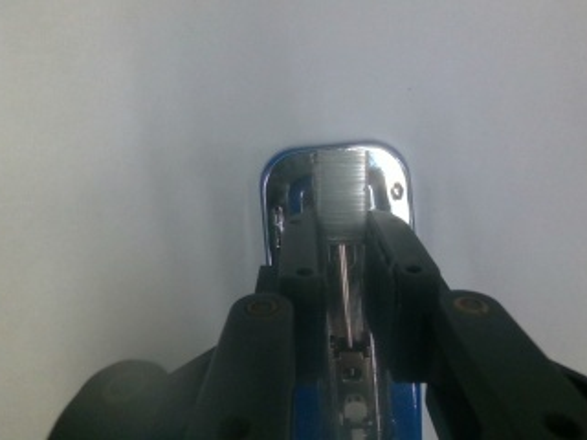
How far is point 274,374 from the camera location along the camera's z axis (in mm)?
54

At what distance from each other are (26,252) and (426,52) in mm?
183

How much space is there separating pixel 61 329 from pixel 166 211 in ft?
0.221

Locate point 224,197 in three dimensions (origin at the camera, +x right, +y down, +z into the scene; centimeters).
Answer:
(-2.8, -0.9, 16.2)

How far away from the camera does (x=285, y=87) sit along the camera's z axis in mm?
159

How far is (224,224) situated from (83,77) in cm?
8.5

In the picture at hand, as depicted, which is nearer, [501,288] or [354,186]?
[354,186]

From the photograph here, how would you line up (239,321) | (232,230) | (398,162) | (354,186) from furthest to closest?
(232,230)
(398,162)
(354,186)
(239,321)

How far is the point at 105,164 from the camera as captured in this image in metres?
0.167

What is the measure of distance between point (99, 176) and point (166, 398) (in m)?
0.133

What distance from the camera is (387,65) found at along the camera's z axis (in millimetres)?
155

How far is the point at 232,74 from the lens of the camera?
16.1 cm

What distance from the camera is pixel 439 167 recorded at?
6.04 inches

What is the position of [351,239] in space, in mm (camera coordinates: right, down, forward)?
(15, 5, 103)

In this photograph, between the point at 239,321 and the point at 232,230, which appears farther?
the point at 232,230

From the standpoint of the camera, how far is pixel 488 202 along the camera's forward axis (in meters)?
0.152

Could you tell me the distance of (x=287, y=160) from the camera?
0.480 ft

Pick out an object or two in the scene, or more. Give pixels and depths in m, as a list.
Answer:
- stapler (395, 180): 0.140 m
